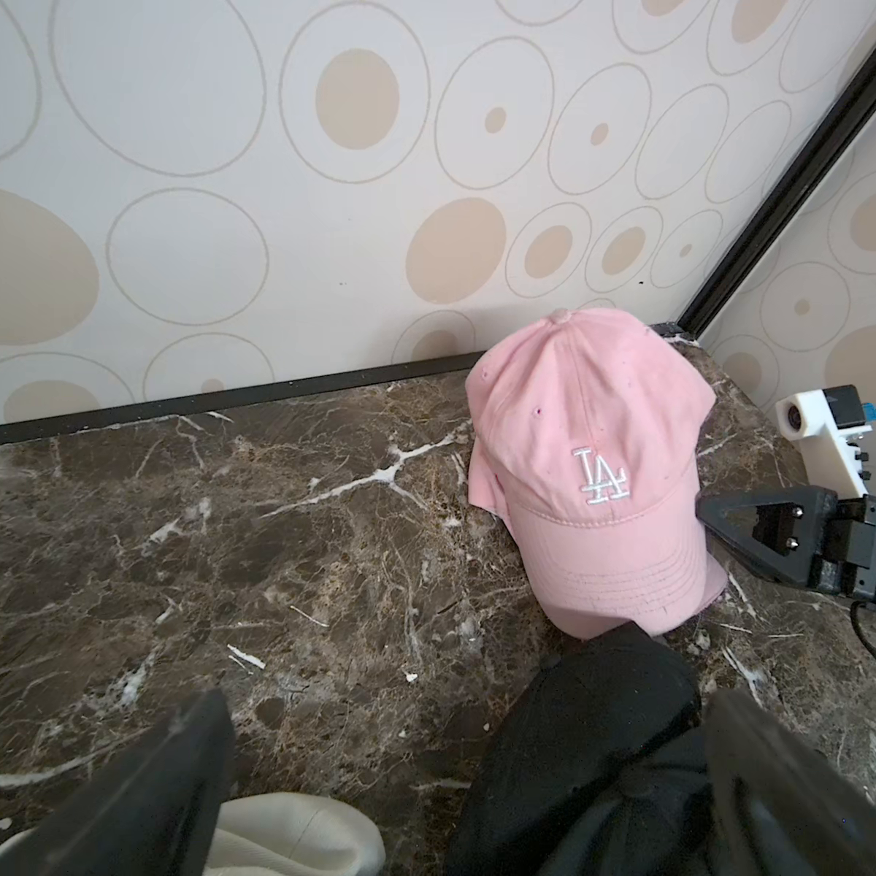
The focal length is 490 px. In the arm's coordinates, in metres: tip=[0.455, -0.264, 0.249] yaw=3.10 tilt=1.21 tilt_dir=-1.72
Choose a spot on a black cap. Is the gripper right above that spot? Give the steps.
Black cap: at (609, 704)
Spot straight below the gripper: (348, 825)
Offset right in the image ≈ 0.132 m
Offset up in the image ≈ 0.052 m
Image right, in the arm's axes = (cos(yaw), sin(yaw)) = (cos(3.10), sin(3.10)) = (-0.999, 0.042)
Image up, in the arm's axes = (-sin(yaw), cos(yaw)) = (-0.042, -0.999)
Move = offset right × image right + offset up × image up = 0.132 × (-0.999, 0.042) + 0.052 × (-0.042, -0.999) = (-0.134, -0.046) m
New position = tip + move = (0.455, -0.264) + (-0.134, -0.046) = (0.321, -0.310) m
Length of the move = √((-0.134)² + (-0.046)²) = 0.142 m
Lined up (within 0.02 m)? 0.142 ≥ 0.02, so no
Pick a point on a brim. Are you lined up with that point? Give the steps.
Brim: at (638, 570)
Spot straight below the gripper: (348, 825)
Offset right in the image ≈ 0.168 m
Offset up in the image ≈ 0.130 m
Image right, in the arm's axes = (cos(yaw), sin(yaw)) = (cos(3.10), sin(3.10)) = (-0.999, 0.042)
Image up, in the arm's axes = (-sin(yaw), cos(yaw)) = (-0.042, -0.999)
Move = offset right × image right + offset up × image up = 0.168 × (-0.999, 0.042) + 0.130 × (-0.042, -0.999) = (-0.173, -0.123) m
New position = tip + move = (0.455, -0.264) + (-0.173, -0.123) = (0.282, -0.387) m
Length of the move = √((-0.173)² + (-0.123)²) = 0.212 m
Lined up (within 0.02 m)? 0.212 ≥ 0.02, so no
